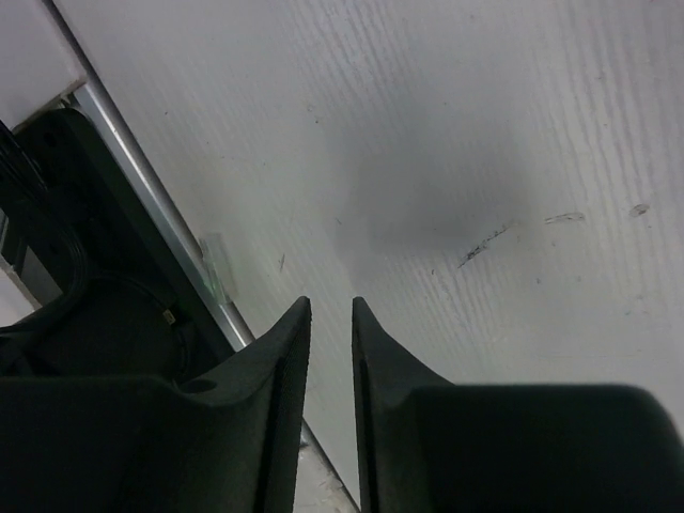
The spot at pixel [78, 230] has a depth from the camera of 8 inches.
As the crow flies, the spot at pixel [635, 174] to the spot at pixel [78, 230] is 9 inches.
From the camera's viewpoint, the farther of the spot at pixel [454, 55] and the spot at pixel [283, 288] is the spot at pixel [283, 288].
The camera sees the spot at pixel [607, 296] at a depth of 6 inches.
